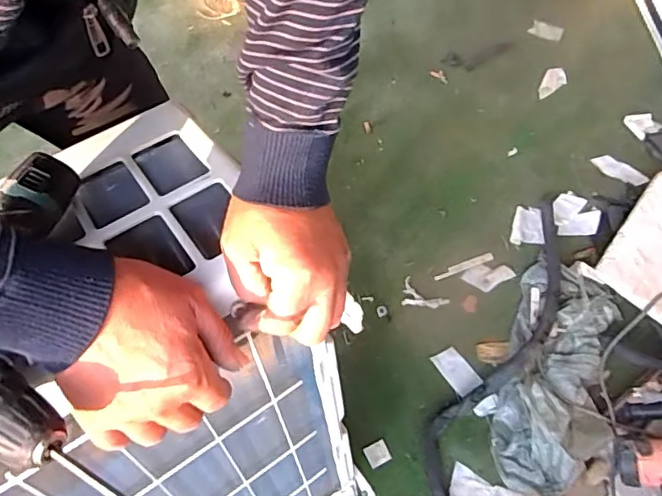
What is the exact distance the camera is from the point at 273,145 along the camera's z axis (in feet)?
1.228

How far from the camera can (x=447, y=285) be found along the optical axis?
51.46 inches

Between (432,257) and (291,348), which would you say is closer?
(291,348)

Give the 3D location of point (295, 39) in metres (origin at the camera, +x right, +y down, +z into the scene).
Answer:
(-0.022, -0.131, 0.334)

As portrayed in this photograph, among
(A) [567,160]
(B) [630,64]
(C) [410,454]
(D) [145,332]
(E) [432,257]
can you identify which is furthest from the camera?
(B) [630,64]

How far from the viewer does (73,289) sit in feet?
1.025

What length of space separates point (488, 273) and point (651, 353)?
0.373 m

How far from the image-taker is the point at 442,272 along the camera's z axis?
131.2cm

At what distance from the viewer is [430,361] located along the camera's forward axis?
1224mm

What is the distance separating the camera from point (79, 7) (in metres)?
0.382

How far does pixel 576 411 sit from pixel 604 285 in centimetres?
31.0

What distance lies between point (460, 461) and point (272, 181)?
3.138 feet

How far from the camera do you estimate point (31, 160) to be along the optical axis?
1.380ft

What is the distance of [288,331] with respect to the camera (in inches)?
15.67

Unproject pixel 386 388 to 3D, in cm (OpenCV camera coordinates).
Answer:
(11.6, 29.7, 120.9)

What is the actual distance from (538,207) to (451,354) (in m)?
0.442

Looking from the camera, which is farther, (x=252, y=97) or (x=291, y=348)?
(x=291, y=348)

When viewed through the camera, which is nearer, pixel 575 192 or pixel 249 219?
pixel 249 219

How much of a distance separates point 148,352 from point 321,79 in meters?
0.203

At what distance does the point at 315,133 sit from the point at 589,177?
1.285 m

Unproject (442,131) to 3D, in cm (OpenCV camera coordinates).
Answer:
(29.9, -32.0, 149.2)

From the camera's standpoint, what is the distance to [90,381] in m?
0.334

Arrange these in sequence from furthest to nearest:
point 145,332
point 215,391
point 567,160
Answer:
1. point 567,160
2. point 215,391
3. point 145,332
